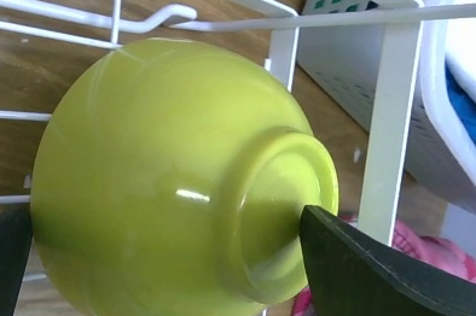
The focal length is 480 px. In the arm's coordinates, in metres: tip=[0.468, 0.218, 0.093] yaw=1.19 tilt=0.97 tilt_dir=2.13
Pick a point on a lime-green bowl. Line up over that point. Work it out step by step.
Lime-green bowl: at (180, 165)
Spot straight below the gripper: (162, 218)
Offset right in the picture ≈ -0.010 m (measured parallel to the ground, though from here the point appears right of the landing spot)
Offset up in the picture ≈ 0.021 m
Picture right, in the arm's axes = (cos(yaw), sin(yaw)) = (cos(1.19), sin(1.19)) = (0.372, 0.928)
Picture up, in the arm's axes = (-sin(yaw), cos(yaw)) = (-0.928, 0.372)
Move = offset right * picture right + offset up * picture up = -0.010 * (0.372, 0.928) + 0.021 * (-0.928, 0.372) = (-0.023, -0.001) m
New position = tip + move = (0.468, 0.218) + (-0.023, -0.001) = (0.445, 0.217) m
Length of the move = sqrt((-0.023)^2 + (-0.001)^2) = 0.023 m
Lined up before the move (within 0.02 m)? 0.023 >= 0.02, so no
